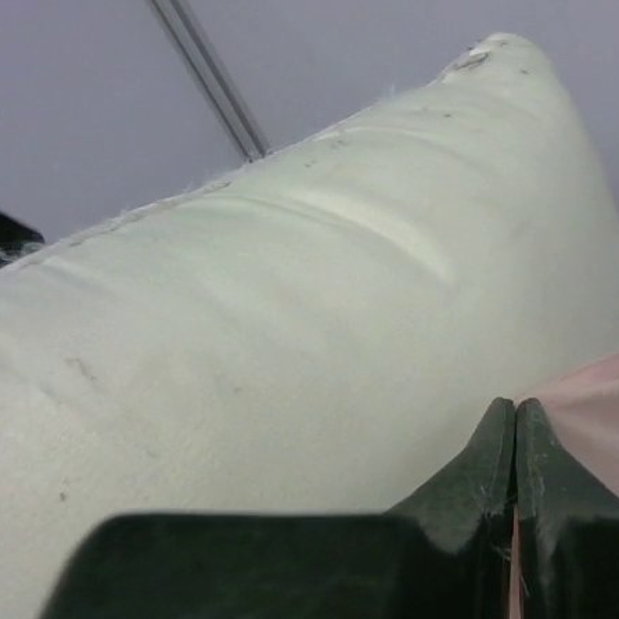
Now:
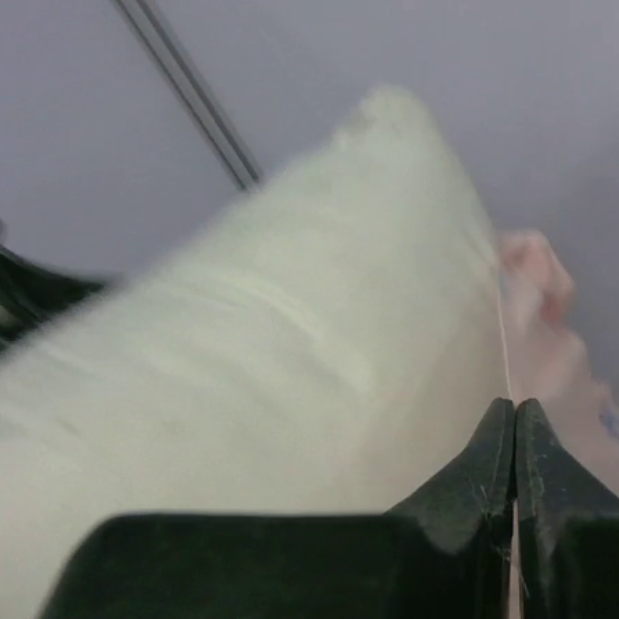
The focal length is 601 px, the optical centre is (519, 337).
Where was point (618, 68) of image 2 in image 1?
out of view
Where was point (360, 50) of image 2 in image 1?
[397, 85]
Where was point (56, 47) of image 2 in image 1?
[114, 75]
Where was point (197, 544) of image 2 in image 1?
on the gripper
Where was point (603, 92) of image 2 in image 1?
out of view
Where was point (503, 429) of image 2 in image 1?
on the gripper
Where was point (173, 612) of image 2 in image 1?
on the gripper
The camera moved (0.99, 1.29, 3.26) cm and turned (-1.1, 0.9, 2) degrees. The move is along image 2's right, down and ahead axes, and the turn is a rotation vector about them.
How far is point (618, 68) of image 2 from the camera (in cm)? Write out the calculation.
Same point in image 1: out of view, so can't triangulate
Estimated depth ≈ 52.4 cm
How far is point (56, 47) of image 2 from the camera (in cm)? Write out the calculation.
Same point in image 1: (114, 75)
Lens distortion: too large to triangulate
Estimated depth ≈ 63.1 cm
